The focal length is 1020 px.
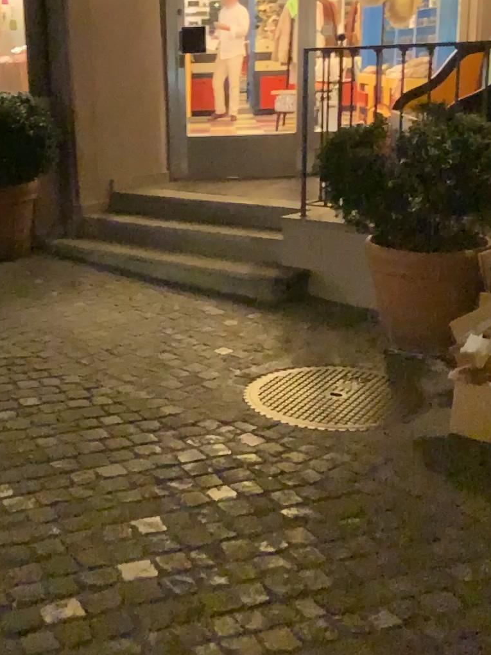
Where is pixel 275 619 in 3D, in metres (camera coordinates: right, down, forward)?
(0.07, 0.72, 2.51)

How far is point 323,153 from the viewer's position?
14.7 feet

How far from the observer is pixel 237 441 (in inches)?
141

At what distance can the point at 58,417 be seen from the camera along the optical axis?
3.75 metres

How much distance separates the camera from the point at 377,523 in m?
3.03

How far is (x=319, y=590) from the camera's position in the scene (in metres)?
2.65

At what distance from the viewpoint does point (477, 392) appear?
363 cm

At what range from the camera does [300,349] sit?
15.1 ft

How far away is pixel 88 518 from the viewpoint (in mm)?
2987

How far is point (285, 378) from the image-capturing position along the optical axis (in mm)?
4219

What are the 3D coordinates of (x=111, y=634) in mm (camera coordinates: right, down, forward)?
(-321, 741, 2425)
